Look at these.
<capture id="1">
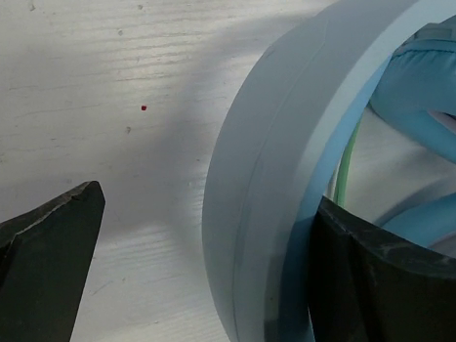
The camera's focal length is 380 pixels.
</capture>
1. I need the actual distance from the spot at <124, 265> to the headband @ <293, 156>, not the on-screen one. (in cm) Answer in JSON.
{"estimate_cm": 11}
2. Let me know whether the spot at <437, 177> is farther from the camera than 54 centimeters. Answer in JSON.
{"estimate": false}
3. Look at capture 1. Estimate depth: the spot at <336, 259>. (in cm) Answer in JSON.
{"estimate_cm": 10}
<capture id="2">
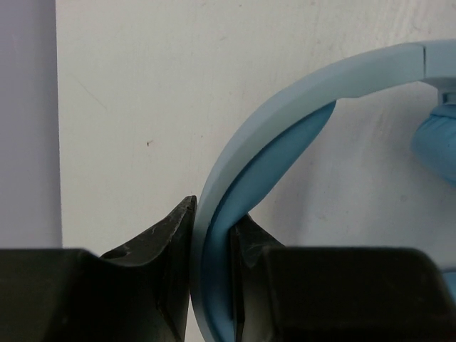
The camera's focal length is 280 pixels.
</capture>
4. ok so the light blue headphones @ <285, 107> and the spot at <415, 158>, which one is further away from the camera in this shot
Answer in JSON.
{"estimate": "spot at <415, 158>"}
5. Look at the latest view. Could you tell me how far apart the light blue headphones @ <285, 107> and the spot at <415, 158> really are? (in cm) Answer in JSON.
{"estimate_cm": 11}
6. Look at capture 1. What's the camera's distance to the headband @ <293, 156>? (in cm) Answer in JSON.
{"estimate_cm": 10}
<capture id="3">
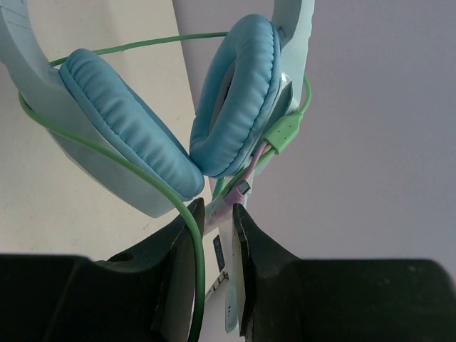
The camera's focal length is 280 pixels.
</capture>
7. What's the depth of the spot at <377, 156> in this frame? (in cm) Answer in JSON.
{"estimate_cm": 52}
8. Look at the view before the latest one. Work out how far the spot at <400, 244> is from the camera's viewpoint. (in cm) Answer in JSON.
{"estimate_cm": 18}
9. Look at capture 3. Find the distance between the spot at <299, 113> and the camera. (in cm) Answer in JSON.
{"estimate_cm": 17}
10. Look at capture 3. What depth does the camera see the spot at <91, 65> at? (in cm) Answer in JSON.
{"estimate_cm": 16}
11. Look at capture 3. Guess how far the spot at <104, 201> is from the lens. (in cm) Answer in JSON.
{"estimate_cm": 45}
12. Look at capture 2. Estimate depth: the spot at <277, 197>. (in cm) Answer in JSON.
{"estimate_cm": 22}
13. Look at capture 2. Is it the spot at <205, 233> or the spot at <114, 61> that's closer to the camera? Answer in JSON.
{"estimate": "spot at <205, 233>"}
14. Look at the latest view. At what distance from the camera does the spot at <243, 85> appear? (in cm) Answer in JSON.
{"estimate_cm": 16}
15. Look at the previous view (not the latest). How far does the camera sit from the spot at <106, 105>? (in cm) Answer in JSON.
{"estimate_cm": 31}
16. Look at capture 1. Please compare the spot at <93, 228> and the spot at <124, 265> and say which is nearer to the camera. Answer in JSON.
{"estimate": "spot at <93, 228>"}
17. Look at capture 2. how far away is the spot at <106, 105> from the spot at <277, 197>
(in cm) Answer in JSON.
{"estimate_cm": 21}
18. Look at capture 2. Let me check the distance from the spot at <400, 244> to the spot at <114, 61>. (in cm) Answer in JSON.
{"estimate_cm": 30}
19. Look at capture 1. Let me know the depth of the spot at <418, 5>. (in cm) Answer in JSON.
{"estimate_cm": 11}
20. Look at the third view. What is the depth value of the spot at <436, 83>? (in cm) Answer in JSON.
{"estimate_cm": 44}
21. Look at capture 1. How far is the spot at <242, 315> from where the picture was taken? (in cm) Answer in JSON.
{"estimate_cm": 11}
